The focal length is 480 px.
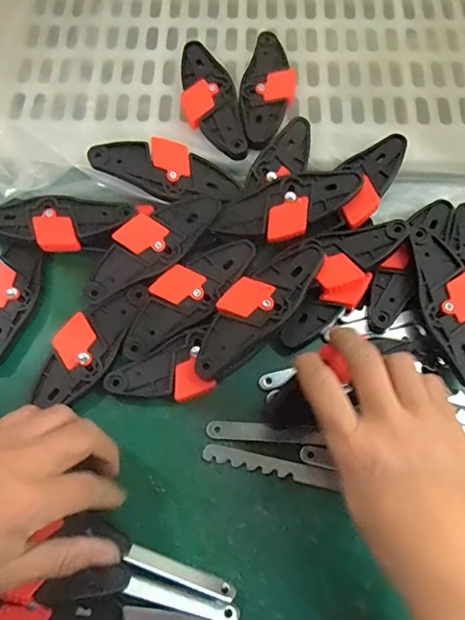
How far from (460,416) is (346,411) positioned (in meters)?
0.132

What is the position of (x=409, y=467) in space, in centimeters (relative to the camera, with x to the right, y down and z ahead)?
(9.2, 8.2, 24.8)

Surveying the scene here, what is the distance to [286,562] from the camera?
32.0 centimetres

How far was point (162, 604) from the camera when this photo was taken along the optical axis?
12.02 inches

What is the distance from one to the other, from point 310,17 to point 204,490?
0.437 m

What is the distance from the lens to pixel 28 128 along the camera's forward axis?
422 millimetres

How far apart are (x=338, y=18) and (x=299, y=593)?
492 mm

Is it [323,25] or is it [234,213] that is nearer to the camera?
[234,213]

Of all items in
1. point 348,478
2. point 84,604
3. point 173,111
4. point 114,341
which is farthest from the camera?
point 173,111

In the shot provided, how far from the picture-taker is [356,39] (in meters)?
0.447

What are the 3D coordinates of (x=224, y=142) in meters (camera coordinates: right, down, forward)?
(-0.006, -0.141, 0.401)

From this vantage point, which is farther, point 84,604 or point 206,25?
point 206,25

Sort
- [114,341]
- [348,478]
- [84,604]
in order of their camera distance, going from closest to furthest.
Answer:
[348,478] → [84,604] → [114,341]

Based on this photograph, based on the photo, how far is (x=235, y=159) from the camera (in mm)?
401

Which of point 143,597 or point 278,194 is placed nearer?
point 143,597

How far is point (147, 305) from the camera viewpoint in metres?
0.369

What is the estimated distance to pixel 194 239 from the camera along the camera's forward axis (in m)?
0.368

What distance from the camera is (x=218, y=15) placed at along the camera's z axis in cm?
46.3

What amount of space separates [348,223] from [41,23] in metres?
0.358

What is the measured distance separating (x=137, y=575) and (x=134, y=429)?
9.3 cm

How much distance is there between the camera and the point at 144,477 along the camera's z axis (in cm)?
33.8

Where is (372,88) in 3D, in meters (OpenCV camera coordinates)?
(0.125, -0.198, 0.426)

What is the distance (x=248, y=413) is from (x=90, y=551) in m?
0.136
